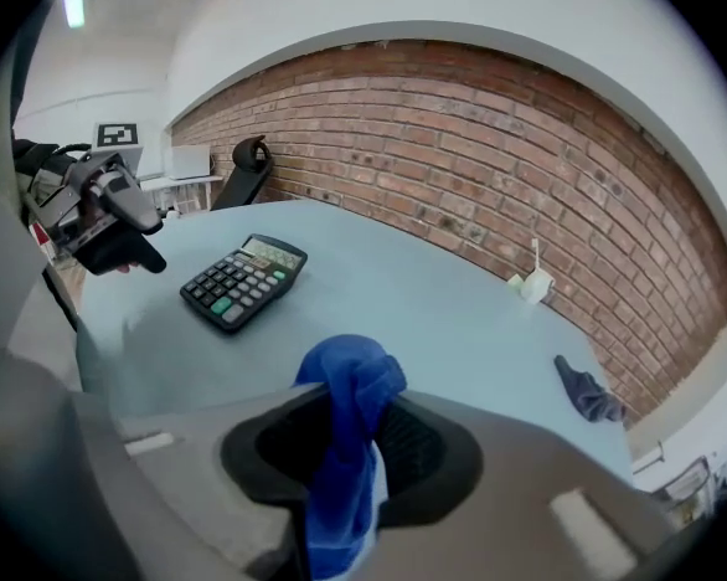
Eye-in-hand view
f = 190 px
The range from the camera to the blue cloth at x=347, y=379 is 9.6 cm.
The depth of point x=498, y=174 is 44.3 cm.
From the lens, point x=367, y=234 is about 55.1 cm away.
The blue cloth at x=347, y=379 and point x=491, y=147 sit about 69.1 cm from each other.
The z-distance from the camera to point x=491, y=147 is 41.7 cm.
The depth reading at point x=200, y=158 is 100.1 cm.
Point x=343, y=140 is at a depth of 63.1 cm.
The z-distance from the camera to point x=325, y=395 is 8.8 cm.
